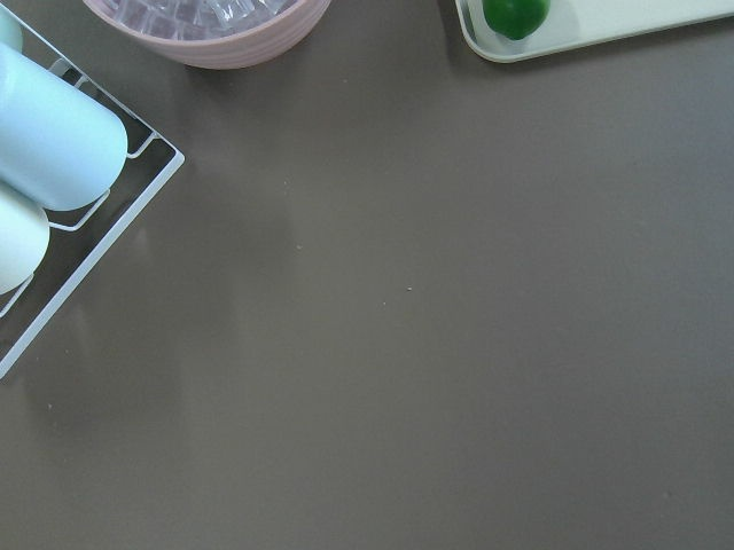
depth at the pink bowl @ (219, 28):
0.36 m.
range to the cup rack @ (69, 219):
0.41 m.
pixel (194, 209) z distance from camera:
0.41 m.
